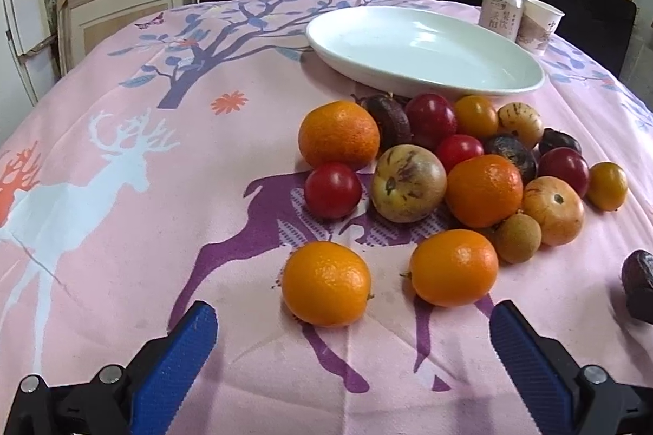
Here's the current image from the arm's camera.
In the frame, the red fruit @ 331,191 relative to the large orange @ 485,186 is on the left.
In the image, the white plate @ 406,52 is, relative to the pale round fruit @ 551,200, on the left.
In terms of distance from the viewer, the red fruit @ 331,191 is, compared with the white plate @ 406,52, closer.
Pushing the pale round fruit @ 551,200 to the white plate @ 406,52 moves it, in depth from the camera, farther
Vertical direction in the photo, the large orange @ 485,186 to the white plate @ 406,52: up.
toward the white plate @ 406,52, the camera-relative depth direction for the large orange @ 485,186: farther
